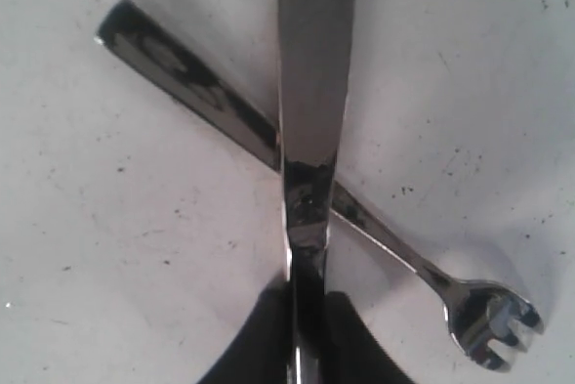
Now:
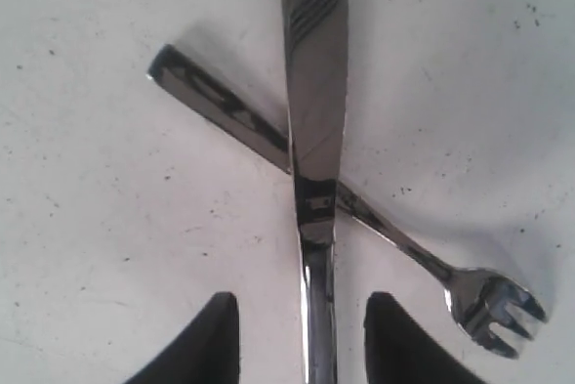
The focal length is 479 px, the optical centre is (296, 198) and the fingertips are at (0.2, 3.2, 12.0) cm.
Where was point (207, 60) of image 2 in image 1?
[177, 22]
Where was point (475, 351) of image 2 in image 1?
[467, 365]
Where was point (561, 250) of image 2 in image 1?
[565, 257]
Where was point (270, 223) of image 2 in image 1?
[249, 226]
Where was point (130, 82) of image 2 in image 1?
[73, 46]
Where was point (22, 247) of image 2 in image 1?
out of view
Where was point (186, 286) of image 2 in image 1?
[143, 301]
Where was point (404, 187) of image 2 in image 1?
[406, 186]
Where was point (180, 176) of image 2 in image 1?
[137, 167]
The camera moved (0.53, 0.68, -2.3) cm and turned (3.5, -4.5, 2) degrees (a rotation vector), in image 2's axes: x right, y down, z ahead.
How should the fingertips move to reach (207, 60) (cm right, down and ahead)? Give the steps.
Same point in image 1: (177, 22)
Lens distortion: small
Without the rotation = (177, 22) rotated by (-3.5, 4.5, -2) degrees = (213, 61)
Parallax in x = 213 - 207 = 6 px, too small to triangulate
Depth ≈ 12.0 cm
Right of the camera = (x - centre x) * depth / focal length = (207 - 296) * 12.0 / 479 = -2.2 cm
Down from the camera = (y - centre y) * depth / focal length = (60 - 198) * 12.0 / 479 = -3.5 cm
From the fingertips = (right, down, depth) - fingertips = (-2.2, -3.5, 12.0) - (0.2, 3.2, 12.0) = (-2.4, -6.7, 0.0) cm
Between the fingers? no
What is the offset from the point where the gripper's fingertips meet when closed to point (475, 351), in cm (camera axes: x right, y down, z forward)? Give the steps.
Same point in image 1: (467, 365)
Lens distortion: small
Without the rotation = (467, 365) rotated by (-3.5, 4.5, -2) degrees = (522, 398)
Parallax in x = 522 - 475 = 47 px
Pixels from centre = 522 - 296 = 226 px
Depth = (focal length * move right - pixels from centre * move ahead) / parallax = (479 * 0.53 - 226 * (-2.3)) / 47 = (253.87 - (-519.8)) / 47 = 773.67 / 47 = 16.5 cm
Right of the camera = (x - centre x) * depth / focal length = (475 - 296) * 16.5 / 479 = 6.2 cm
Down from the camera = (y - centre y) * depth / focal length = (351 - 198) * 16.5 / 479 = 5.3 cm
From the fingertips = (right, down, depth) - fingertips = (6.2, 5.3, 16.5) - (0.2, 3.2, 12.0) = (6.0, 2.1, 4.5) cm
Between the fingers? no
